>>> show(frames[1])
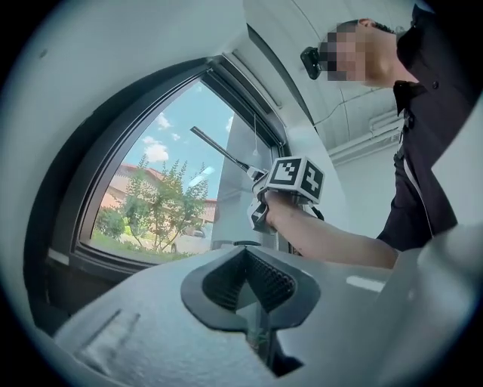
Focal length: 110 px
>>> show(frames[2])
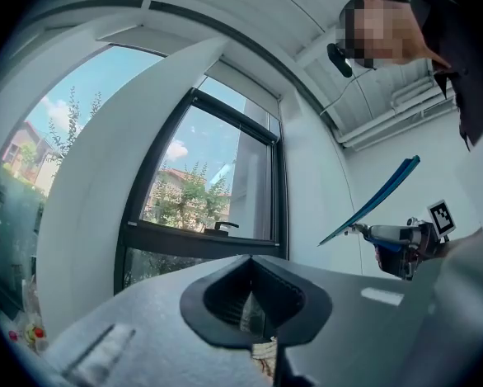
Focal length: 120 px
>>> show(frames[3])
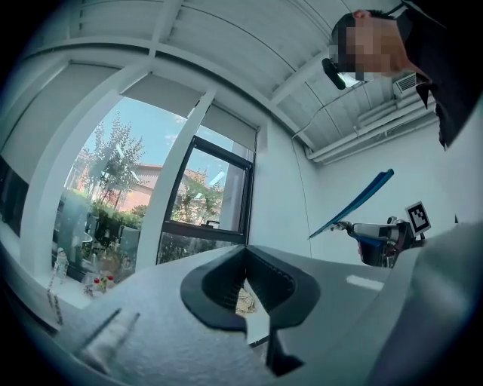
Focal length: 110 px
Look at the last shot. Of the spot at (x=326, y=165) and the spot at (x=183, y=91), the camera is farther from the spot at (x=326, y=165).
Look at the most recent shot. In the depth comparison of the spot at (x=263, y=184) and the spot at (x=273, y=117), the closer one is the spot at (x=263, y=184).
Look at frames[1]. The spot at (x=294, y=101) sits 38.0 inches from the camera.
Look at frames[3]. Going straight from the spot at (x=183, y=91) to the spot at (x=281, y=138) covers 55.3 inches.
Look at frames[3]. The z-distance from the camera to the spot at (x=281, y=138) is 60.4 inches.
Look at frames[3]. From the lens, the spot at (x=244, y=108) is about 52.0 inches away.
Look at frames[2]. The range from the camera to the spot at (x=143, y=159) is 15.3 inches.
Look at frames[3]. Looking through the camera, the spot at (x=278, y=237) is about 39.3 inches away.
